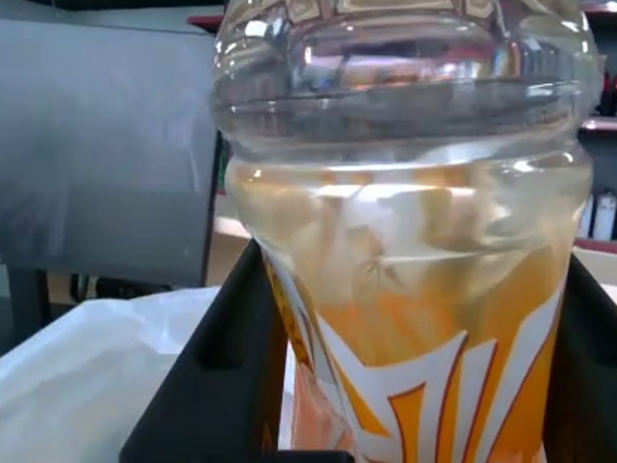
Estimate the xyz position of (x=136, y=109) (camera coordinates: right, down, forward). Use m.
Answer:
(-0.185, -0.132, 0.556)

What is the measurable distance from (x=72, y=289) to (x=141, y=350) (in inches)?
16.96

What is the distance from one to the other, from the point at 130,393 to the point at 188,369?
12.28 inches

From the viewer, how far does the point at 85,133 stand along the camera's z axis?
571mm

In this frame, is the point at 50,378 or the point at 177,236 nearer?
the point at 50,378

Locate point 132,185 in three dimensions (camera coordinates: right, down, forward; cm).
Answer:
(-18.9, -4.9, 55.5)

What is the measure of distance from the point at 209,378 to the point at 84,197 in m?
0.543

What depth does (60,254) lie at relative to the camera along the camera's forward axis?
574mm

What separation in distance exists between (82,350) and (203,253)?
21.9cm

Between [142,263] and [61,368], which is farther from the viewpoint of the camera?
[142,263]

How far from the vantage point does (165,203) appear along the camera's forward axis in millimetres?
544

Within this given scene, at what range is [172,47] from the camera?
0.539 metres

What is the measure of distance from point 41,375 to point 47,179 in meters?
0.340

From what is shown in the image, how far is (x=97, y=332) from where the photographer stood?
32.3 centimetres

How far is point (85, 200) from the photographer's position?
1.864 ft

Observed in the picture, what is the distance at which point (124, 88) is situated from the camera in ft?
1.829

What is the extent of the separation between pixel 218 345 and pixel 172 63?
510 mm

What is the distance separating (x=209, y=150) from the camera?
0.535 m

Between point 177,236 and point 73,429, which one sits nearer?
point 73,429

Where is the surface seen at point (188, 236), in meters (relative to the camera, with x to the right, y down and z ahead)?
(-0.125, 0.006, 0.535)

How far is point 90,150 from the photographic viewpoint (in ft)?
1.867
